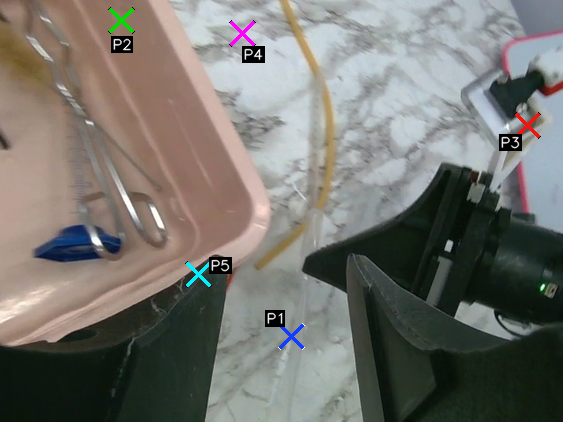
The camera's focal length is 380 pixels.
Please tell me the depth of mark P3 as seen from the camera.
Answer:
19.8 cm
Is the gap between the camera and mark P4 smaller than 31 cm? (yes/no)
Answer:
no
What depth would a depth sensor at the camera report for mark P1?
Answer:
35.3 cm
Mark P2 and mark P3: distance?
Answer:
25.8 cm
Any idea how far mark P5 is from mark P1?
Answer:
25.4 cm
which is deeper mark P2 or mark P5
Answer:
mark P2
